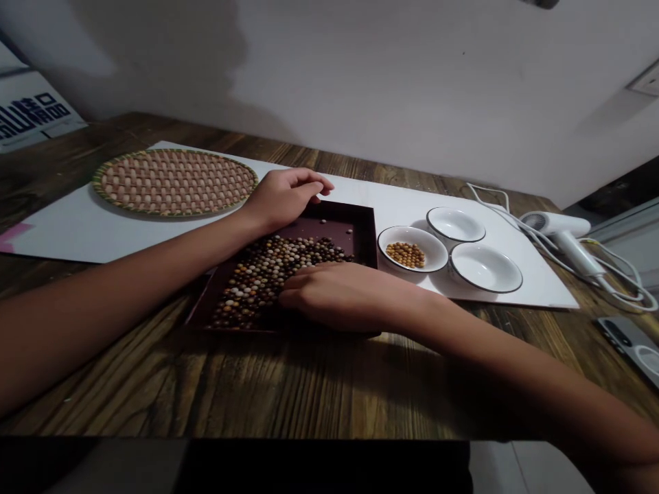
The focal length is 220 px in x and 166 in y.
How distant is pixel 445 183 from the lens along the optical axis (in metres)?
0.572

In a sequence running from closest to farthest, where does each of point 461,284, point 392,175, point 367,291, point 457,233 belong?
point 367,291 → point 461,284 → point 457,233 → point 392,175

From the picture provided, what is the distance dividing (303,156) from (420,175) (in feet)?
1.046

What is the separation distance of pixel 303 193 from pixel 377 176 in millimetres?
360

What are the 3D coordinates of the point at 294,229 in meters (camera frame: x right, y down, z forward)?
(-0.054, -0.036, 0.350)

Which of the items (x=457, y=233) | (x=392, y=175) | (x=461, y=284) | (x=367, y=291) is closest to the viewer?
(x=367, y=291)

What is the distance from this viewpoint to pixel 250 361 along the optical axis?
0.756ft

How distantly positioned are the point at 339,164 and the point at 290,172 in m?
0.334

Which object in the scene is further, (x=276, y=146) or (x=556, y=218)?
(x=276, y=146)

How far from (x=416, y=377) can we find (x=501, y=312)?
19.2cm

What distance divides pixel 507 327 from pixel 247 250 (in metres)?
0.404

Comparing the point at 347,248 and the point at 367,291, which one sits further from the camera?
the point at 347,248

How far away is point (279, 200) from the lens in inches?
9.42

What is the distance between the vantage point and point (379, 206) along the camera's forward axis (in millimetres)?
429

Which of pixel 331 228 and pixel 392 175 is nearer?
pixel 331 228

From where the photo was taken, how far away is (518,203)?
56.8cm

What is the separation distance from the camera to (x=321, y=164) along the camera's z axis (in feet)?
1.754

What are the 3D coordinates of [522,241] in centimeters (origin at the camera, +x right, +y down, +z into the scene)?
(40.6, -1.5, 40.8)

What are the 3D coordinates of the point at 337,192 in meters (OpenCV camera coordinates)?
(0.018, -0.149, 0.445)

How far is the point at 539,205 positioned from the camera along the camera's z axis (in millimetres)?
572

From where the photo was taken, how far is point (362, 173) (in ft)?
1.753

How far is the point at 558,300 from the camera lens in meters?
0.314

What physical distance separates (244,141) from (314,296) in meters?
0.582
